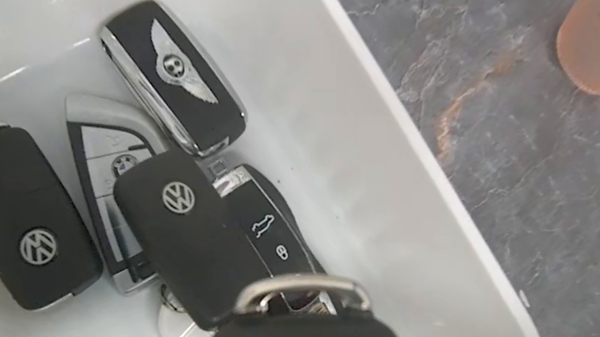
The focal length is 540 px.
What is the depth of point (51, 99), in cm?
21.8
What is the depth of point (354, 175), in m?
0.23
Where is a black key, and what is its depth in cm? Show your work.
Position in the image: (168, 71)
Opposite edges: (124, 9), (223, 147)
Span in the image = √((223 − 124)² + (147 − 9)²) = 170 px
Physical span ≈ 6.7 cm
Depth = focal length × physical span / span in the image = 540 × 6.7 / 170 = 21.3 cm
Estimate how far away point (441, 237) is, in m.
0.20
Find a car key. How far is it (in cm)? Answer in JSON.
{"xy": [18, 211], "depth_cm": 19.5}
